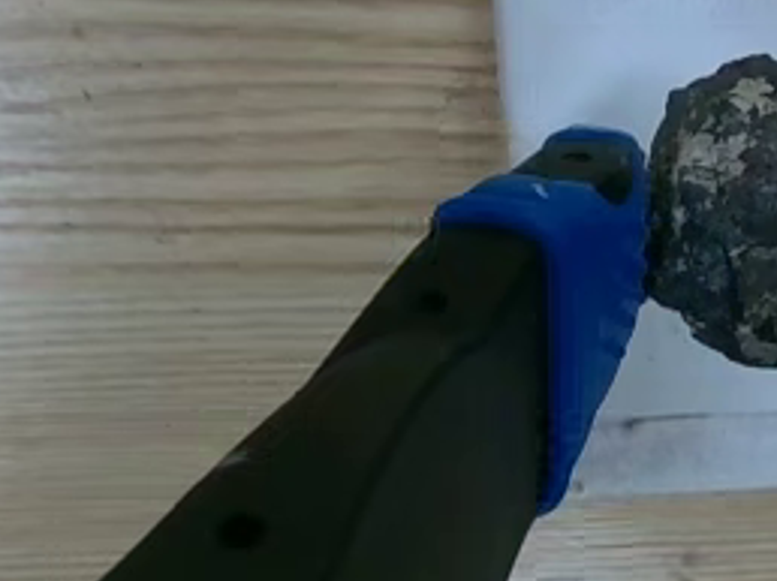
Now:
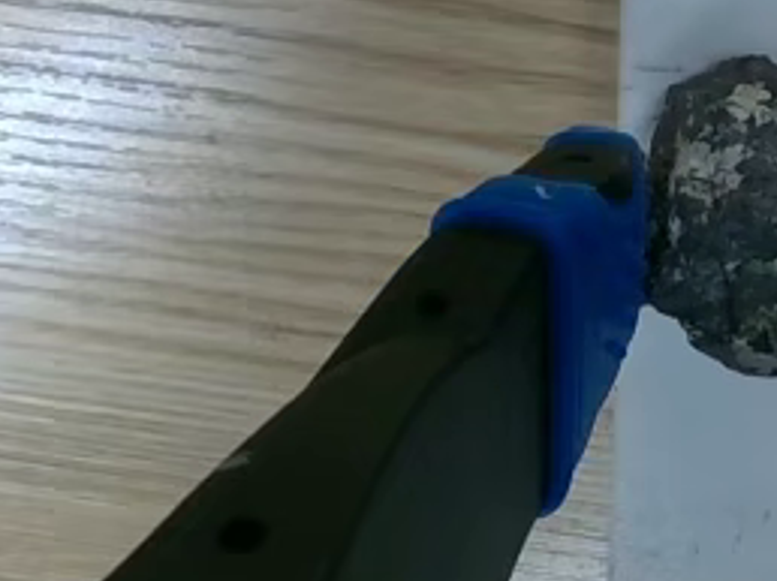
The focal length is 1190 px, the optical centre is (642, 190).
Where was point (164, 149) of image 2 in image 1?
[27, 51]
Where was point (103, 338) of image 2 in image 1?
out of view
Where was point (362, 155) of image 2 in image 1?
[237, 29]
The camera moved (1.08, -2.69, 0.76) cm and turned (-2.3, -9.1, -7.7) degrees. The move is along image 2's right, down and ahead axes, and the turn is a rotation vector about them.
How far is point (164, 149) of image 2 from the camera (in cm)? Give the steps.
Match in image 1: (27, 51)
Lens distortion: small
Without the rotation = (27, 51) rotated by (2.3, 9.1, 7.7) degrees = (272, -52)
Disparity in y = -52 - 149 = -201 px
Pixels from centre = -52 - 190 = -242 px
Depth = (focal length · move down - pixels from centre · move ahead) / disparity = (1190 · (-2.69) - (-242) · 0.76) / (-201) = (-3201.1 - (-183.92)) / (-201) = -3017.18 / (-201) = 15.0 cm
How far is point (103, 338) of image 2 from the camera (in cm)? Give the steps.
Match in image 1: out of view, so can't triangulate
Depth ≈ 16.5 cm
